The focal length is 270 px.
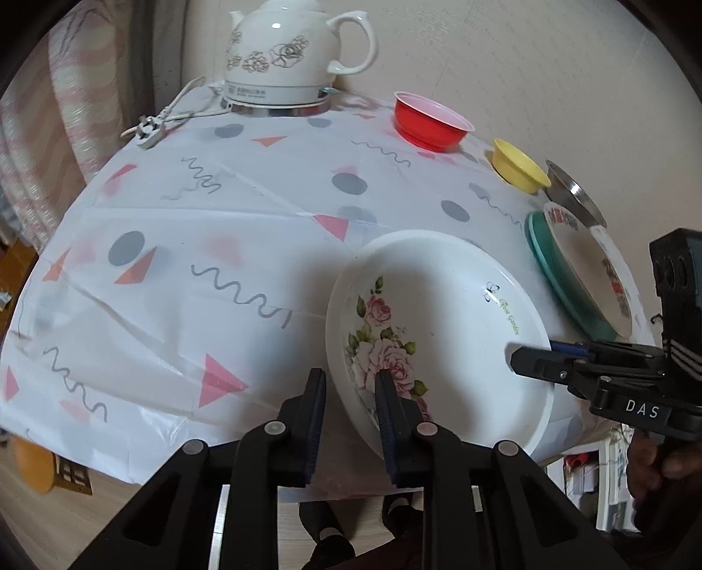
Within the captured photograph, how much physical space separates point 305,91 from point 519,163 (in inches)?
14.53

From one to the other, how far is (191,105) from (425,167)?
327 millimetres

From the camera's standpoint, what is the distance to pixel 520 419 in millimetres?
130

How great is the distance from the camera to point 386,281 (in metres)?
0.159

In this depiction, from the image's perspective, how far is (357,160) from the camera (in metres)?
0.236

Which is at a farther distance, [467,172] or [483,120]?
[483,120]

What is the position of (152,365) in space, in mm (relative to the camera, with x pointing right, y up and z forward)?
(-100, -31, 109)

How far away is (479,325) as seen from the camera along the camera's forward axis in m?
0.167

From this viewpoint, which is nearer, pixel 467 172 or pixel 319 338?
pixel 319 338

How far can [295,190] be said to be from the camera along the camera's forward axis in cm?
19.3

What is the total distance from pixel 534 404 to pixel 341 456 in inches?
4.76

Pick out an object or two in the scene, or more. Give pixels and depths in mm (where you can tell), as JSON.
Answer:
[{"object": "patterned plastic cloth", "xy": [220, 246], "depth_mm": 153}, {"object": "white rose-patterned plate", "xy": [443, 325], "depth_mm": 163}, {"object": "white ceramic kettle", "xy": [285, 53]}]

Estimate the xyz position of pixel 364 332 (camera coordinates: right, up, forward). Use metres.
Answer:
(0.009, -0.014, 0.143)

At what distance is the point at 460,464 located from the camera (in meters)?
0.060

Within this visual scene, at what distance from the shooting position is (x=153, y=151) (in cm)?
18.8

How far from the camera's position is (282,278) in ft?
0.499

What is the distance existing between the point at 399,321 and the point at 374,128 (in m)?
0.273

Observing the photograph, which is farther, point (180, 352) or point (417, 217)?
point (417, 217)
